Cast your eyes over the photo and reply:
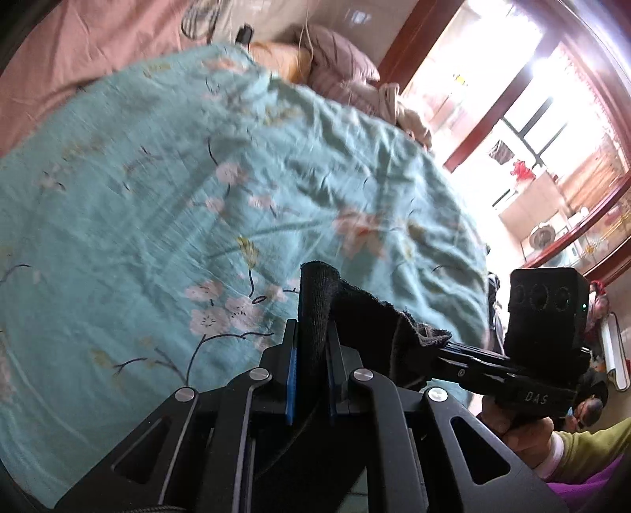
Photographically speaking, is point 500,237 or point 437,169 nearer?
point 437,169

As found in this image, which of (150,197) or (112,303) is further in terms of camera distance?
(150,197)

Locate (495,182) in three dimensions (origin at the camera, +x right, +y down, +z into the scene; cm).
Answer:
(221.3, -98.7, 215.8)

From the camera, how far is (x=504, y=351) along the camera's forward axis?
0.157 meters

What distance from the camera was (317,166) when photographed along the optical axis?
257 millimetres

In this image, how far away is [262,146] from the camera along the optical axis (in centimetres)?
23.1

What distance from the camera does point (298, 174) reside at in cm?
24.2

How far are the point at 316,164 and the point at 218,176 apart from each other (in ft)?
0.372

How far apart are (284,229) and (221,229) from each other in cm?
5.4

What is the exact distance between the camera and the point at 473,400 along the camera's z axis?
0.600 feet

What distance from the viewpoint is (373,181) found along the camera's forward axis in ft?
0.938

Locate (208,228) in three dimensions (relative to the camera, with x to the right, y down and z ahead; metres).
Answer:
(-0.081, -0.029, 0.180)

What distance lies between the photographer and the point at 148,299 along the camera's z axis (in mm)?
141

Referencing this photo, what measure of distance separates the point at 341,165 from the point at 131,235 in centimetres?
23.7

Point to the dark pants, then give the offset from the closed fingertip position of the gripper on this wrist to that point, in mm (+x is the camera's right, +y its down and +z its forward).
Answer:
(355, 312), offset (29, -5, 18)

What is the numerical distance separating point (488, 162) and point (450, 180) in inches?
109.75

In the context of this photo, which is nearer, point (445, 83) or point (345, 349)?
point (345, 349)

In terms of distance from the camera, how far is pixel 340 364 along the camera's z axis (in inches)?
3.41
